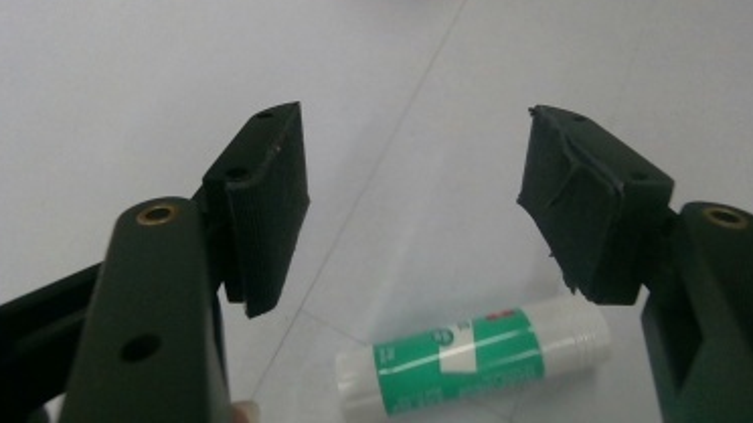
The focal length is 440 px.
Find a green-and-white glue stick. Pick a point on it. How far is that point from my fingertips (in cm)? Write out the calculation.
Where the fingertips would meet: pixel (406, 161), depth ~ 10.8 cm
Green-and-white glue stick: pixel (511, 347), depth ~ 15.5 cm
Forward = object depth - fingertip depth = 15.5 - 10.8 = 4.7 cm
Right of the fingertips ~ 3.9 cm
Down from the fingertips ~ 6.3 cm
Straight-line distance = sqrt(forward**2 + right**2 + down**2) = sqrt(4.7**2 + 3.9**2 + 6.3**2) = 8.8 cm
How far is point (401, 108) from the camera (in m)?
0.217
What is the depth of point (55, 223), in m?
0.204
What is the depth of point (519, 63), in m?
0.223
